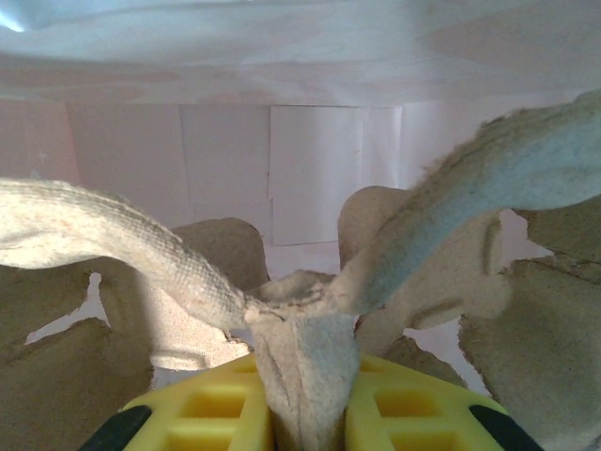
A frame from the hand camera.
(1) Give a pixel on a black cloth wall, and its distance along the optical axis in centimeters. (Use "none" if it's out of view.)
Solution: none
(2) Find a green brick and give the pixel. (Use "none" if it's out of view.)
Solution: none
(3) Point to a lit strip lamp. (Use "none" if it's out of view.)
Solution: none
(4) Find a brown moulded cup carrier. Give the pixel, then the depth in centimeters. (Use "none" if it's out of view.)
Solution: (178, 263), 5.7 cm
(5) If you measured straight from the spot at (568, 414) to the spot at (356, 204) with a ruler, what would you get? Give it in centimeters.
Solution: around 8.5 cm
